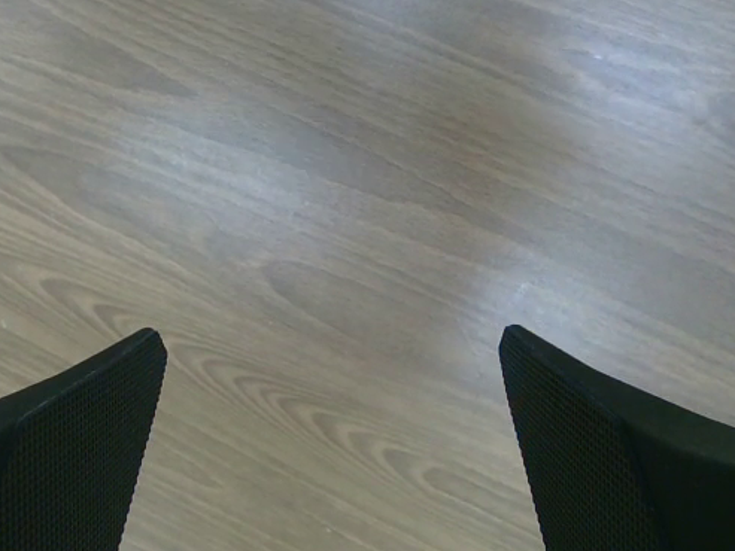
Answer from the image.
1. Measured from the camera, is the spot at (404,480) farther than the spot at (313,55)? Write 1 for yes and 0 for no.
1
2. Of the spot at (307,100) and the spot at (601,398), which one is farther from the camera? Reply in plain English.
That's the spot at (307,100).
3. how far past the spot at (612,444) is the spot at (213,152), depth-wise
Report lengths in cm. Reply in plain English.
Just about 19 cm.
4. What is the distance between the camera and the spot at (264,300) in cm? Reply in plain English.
Depth: 30 cm.
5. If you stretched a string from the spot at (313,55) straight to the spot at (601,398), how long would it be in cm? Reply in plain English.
It comes to 20 cm.
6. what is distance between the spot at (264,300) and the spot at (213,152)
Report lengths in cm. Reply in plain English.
8 cm
